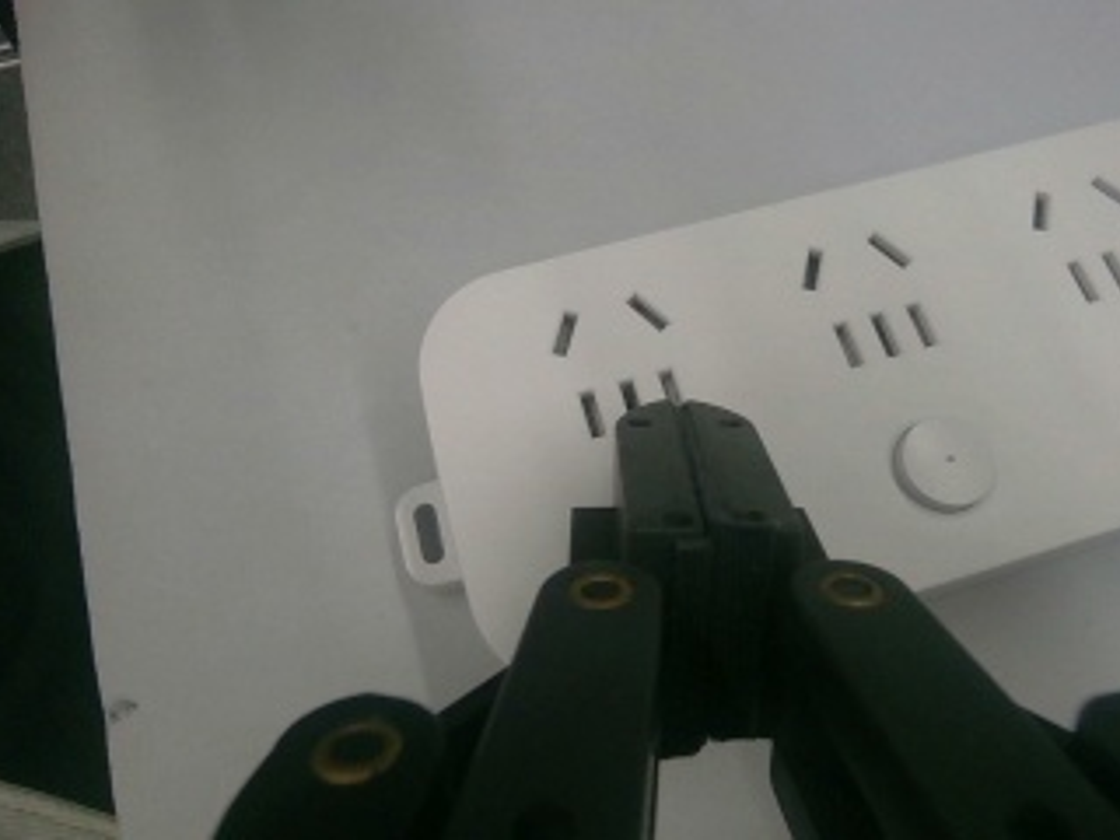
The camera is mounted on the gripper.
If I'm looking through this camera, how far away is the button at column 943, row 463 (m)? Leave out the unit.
0.113
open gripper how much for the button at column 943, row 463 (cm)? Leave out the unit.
1.5
